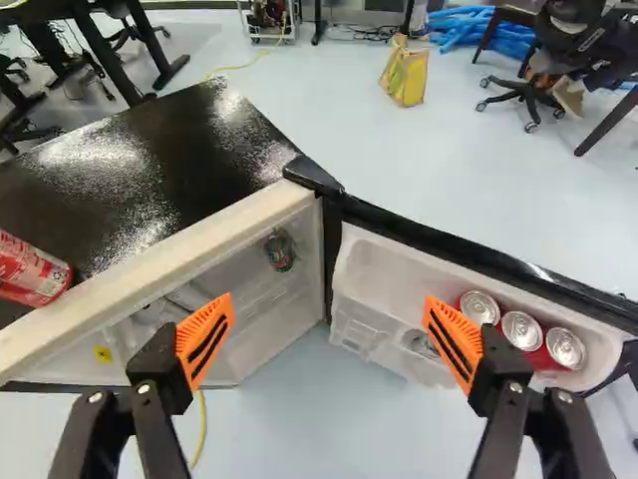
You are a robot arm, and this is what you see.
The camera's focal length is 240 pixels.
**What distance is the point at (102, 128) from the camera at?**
17.0 inches

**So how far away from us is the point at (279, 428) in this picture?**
33.2 inches

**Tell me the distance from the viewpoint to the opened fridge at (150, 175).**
14.6 inches

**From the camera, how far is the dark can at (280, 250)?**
24.3 inches

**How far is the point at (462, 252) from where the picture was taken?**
12.0 inches

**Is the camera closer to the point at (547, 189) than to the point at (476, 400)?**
no

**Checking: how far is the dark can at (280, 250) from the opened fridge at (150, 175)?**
12.4 inches

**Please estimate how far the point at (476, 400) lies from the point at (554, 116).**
104.5 inches

